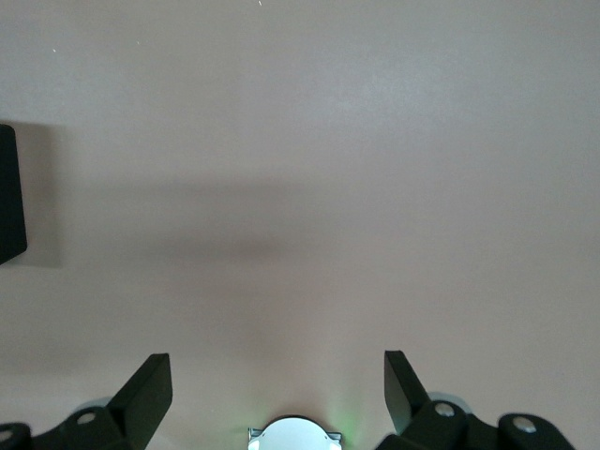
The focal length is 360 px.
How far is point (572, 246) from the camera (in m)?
0.603
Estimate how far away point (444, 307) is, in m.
0.643
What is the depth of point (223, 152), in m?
0.591
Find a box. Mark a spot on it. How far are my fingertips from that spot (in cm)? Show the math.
Where the fingertips would meet: pixel (278, 358), depth ≈ 16.4 cm
Box: pixel (7, 192), depth ≈ 57.9 cm
Forward = object depth - fingertip depth = 57.9 - 16.4 = 41.5 cm
Right of the fingertips ≈ -46.5 cm
Down from the fingertips ≈ -11.4 cm
Distance = √(forward² + right² + down²) = √(41.5² + (-46.5)² + (-11.4)²) = 63.4 cm
